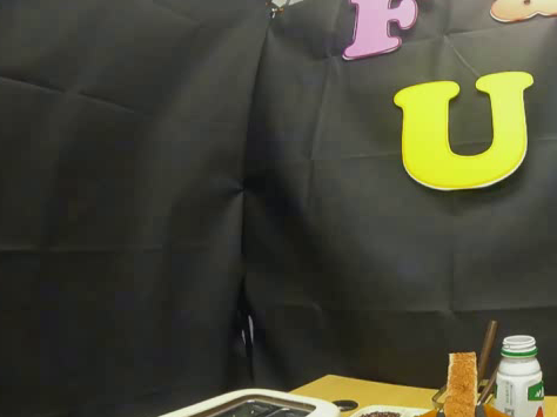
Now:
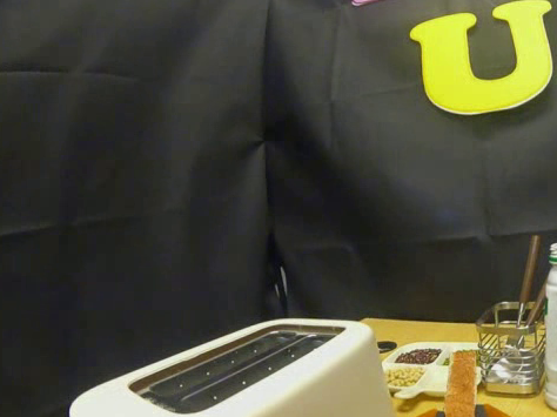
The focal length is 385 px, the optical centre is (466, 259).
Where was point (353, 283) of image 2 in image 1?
[318, 341]
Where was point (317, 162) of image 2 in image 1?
[294, 219]
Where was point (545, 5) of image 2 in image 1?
[528, 79]
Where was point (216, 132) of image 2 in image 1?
[200, 176]
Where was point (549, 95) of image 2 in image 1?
[520, 175]
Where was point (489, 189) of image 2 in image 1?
[454, 264]
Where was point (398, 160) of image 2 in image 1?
[371, 227]
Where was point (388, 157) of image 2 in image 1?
[361, 224]
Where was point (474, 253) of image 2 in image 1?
[435, 323]
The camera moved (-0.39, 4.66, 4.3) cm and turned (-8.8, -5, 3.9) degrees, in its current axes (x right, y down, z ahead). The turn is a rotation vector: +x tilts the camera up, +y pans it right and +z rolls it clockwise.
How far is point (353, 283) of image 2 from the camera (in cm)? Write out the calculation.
Same point in image 1: (318, 341)
Lens distortion: too large to triangulate
Estimated depth ≈ 90.5 cm
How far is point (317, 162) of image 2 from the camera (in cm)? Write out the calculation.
Same point in image 1: (294, 219)
Lens distortion: too large to triangulate
Estimated depth ≈ 88.3 cm
